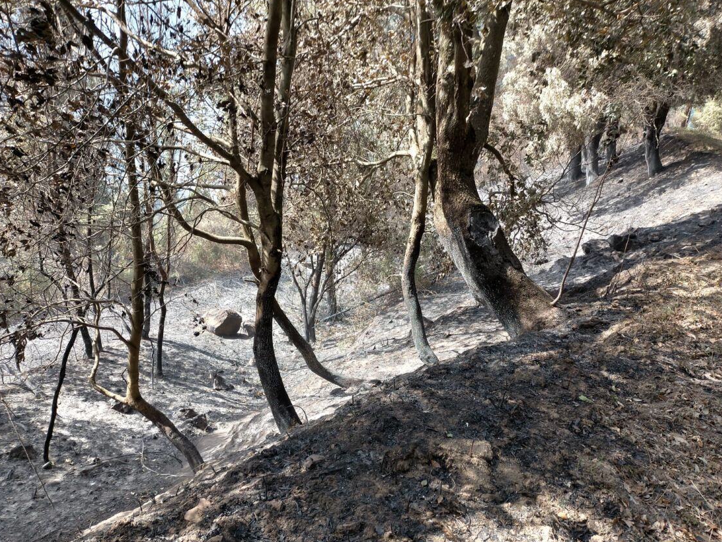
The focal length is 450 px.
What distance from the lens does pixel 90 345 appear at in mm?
10255

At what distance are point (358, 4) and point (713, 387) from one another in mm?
5662

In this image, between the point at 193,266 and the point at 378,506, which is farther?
the point at 193,266

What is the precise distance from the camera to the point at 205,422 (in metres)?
8.94

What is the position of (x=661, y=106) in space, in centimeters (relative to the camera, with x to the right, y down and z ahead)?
(848, -462, 1282)

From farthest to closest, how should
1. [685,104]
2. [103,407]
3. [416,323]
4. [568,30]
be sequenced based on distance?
[685,104] → [103,407] → [416,323] → [568,30]

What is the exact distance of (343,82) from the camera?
236 inches

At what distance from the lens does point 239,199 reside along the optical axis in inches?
227

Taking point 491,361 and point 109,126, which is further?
point 491,361

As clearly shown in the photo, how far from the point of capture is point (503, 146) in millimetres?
7496

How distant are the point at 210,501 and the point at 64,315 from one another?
283 cm

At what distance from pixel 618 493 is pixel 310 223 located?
901 cm

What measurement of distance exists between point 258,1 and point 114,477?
777 cm

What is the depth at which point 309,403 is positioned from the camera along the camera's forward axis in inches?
302

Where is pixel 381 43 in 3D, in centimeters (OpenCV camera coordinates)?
(34, -370, 736)

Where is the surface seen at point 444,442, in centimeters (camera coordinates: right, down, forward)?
(56, 115, 301)

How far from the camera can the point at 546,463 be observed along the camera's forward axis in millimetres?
2816

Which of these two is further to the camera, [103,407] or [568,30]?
[103,407]

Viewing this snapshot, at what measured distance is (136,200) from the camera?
174 inches

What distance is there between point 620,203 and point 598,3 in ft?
36.7

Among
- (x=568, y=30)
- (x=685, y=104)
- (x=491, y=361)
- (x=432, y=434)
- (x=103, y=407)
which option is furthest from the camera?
(x=685, y=104)

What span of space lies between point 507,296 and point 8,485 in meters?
7.82

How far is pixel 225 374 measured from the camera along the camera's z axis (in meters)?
11.7
